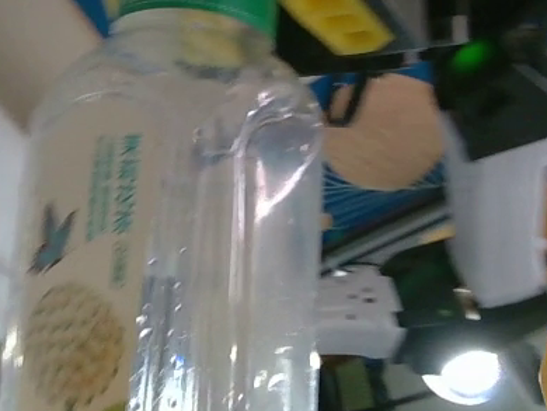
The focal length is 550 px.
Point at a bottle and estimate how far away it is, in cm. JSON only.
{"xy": [161, 362], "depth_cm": 9.1}
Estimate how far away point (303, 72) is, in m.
0.189
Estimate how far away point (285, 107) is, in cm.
11.2
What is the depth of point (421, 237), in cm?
71.7
